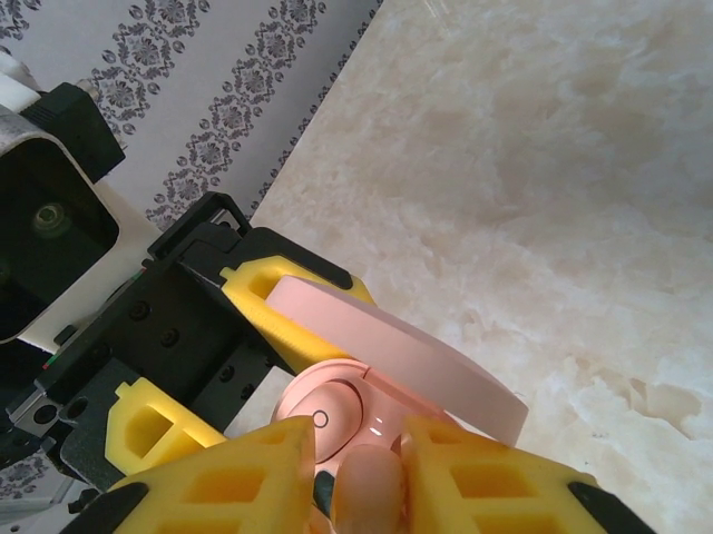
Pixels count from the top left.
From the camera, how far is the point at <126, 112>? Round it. 0.54 m
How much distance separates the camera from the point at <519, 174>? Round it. 0.40 m
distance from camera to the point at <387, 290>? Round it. 0.44 m
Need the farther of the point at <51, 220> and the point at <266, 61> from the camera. the point at <266, 61>
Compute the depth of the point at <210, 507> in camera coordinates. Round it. 0.06 m
